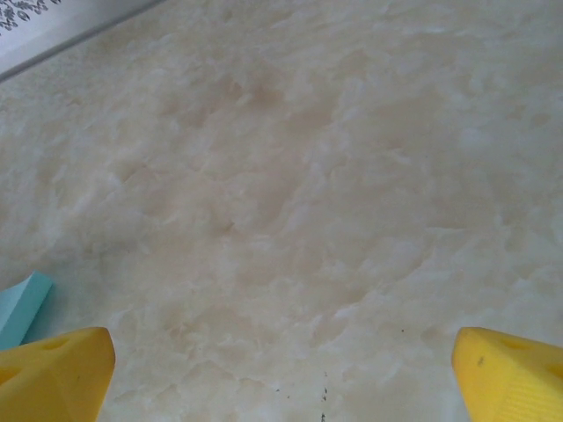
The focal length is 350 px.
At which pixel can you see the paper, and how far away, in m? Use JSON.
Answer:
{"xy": [19, 307], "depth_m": 0.312}

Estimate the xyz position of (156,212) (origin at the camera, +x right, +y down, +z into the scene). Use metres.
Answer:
(-0.117, -0.002, 0.322)

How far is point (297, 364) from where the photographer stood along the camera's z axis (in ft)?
0.75

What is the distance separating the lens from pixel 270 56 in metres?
0.34

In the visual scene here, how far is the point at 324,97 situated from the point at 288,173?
0.253 ft

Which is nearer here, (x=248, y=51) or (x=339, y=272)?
(x=339, y=272)

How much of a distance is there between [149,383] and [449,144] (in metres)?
0.28

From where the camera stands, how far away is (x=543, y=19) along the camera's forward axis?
25.4 cm

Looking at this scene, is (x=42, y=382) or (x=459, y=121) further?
(x=459, y=121)

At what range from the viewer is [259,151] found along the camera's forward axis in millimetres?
305

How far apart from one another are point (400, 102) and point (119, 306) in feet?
0.95

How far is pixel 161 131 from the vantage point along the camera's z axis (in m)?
0.36

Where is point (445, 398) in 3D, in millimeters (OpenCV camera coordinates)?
(92, 104, 193)

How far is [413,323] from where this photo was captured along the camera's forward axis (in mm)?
213

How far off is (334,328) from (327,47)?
0.814ft

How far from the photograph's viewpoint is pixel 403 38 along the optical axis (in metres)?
0.29

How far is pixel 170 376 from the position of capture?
0.846 feet
